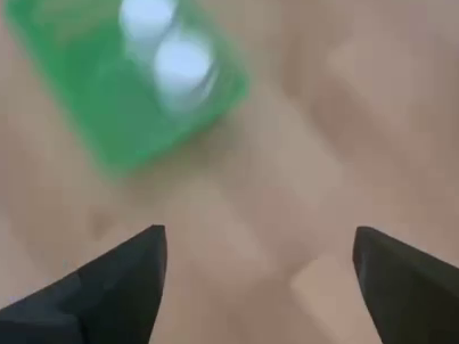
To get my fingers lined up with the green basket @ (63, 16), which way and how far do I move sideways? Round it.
About 14 centimetres left, I think.
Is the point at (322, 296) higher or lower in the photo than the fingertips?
The point at (322, 296) is lower in the photo.
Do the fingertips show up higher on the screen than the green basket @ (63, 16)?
No.
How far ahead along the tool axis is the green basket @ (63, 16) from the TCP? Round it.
About 22 centimetres.
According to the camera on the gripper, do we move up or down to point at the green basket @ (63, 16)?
I'd say up.
